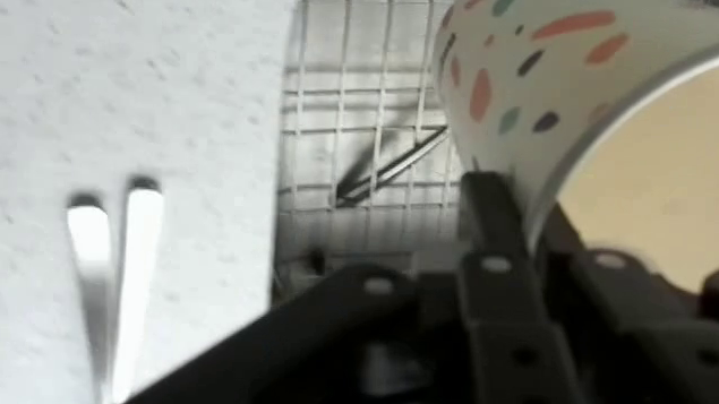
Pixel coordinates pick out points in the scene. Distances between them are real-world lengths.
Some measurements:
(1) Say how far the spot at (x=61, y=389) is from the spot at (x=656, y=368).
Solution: Approx. 10.9 in
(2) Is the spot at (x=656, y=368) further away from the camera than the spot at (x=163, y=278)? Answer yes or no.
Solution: No
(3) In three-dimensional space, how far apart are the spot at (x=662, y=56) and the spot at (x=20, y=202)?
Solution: Approx. 8.8 in
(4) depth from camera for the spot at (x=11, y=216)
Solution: Approx. 11.3 in
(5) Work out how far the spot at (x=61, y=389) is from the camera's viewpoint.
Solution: Approx. 12.8 in
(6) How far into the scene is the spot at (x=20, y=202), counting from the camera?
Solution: Approx. 11.3 in
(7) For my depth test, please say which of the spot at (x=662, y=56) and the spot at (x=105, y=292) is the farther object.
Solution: The spot at (x=105, y=292)
